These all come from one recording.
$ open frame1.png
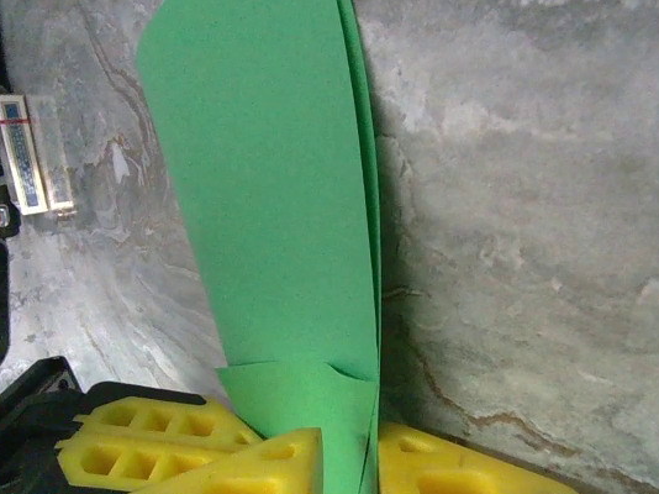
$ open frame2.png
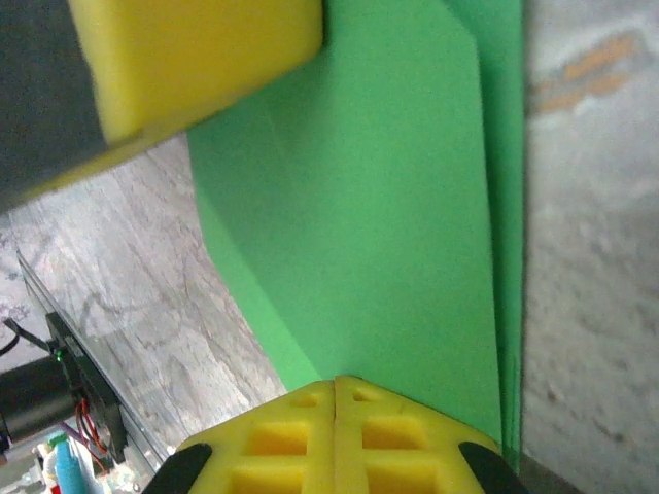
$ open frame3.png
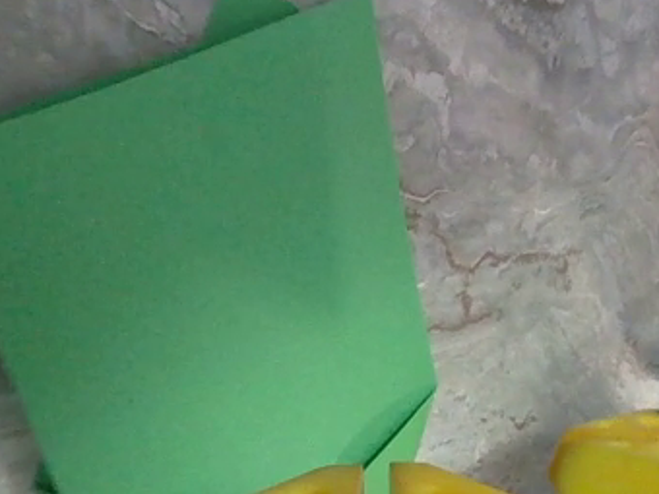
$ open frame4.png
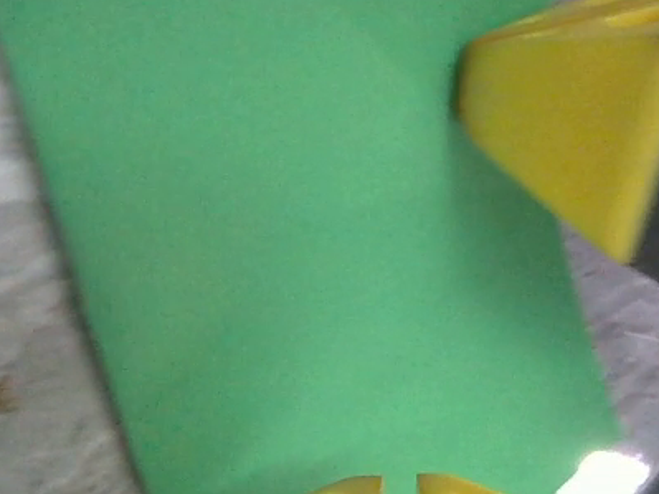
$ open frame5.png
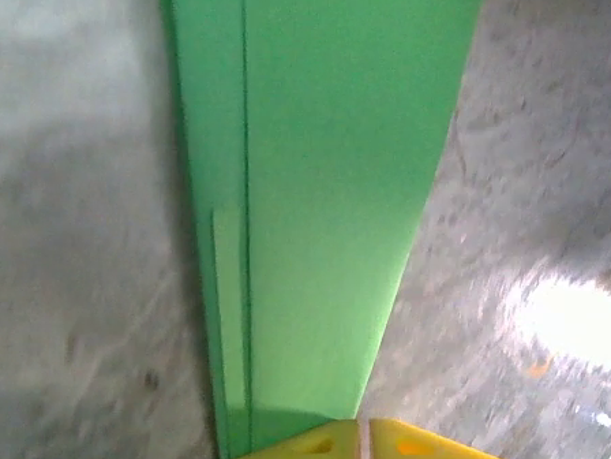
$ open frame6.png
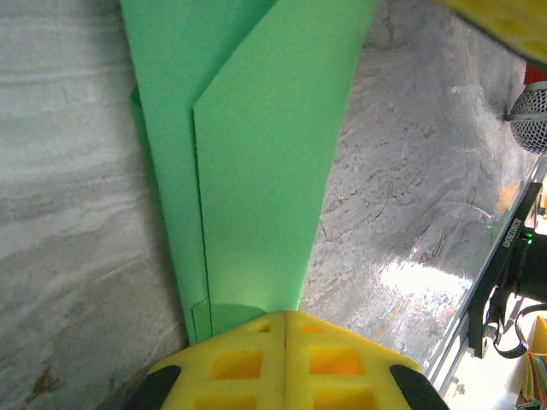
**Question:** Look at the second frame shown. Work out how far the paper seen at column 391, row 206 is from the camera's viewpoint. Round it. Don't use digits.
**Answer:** Seven centimetres.

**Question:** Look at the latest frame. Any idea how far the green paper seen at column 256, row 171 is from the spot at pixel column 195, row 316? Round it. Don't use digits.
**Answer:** Three centimetres.

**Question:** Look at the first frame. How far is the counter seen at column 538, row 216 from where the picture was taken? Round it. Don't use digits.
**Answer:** Seven centimetres.

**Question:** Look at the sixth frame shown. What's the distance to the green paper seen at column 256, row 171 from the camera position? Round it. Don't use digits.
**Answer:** Seven centimetres.

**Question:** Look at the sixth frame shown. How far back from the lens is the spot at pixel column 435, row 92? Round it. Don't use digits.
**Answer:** Fourteen centimetres.

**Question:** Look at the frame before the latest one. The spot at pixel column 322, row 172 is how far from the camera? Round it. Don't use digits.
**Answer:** Seven centimetres.

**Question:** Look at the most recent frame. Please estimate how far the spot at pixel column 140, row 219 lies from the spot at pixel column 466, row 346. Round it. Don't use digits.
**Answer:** Thirty centimetres.

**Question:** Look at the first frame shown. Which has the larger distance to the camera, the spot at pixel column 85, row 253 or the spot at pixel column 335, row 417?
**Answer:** The spot at pixel column 85, row 253.

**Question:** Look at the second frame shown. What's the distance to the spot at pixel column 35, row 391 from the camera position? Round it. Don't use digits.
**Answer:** Thirty-four centimetres.

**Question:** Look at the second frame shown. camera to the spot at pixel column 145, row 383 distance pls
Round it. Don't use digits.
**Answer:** Twenty-three centimetres.

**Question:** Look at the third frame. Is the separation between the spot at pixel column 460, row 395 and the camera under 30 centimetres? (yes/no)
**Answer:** Yes.

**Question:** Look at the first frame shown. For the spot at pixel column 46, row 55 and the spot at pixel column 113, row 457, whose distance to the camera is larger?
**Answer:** The spot at pixel column 46, row 55.

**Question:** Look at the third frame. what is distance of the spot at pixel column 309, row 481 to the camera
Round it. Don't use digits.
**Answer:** Eight centimetres.

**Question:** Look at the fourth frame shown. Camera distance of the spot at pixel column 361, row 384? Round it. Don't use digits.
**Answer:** Twelve centimetres.

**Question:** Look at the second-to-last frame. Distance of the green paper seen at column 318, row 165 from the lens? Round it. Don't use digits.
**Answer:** Seven centimetres.

